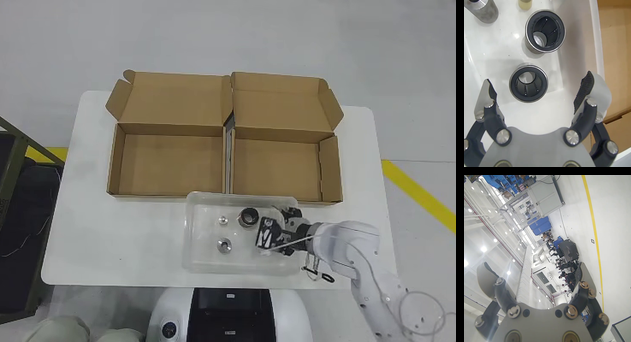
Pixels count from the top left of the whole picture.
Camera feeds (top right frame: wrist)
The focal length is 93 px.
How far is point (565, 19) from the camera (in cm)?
14.2
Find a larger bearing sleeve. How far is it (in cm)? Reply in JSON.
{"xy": [545, 31], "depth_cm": 16.3}
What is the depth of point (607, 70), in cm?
22.3
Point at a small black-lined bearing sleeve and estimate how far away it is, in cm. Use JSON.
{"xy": [529, 82], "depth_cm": 19.5}
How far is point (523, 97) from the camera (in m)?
0.13
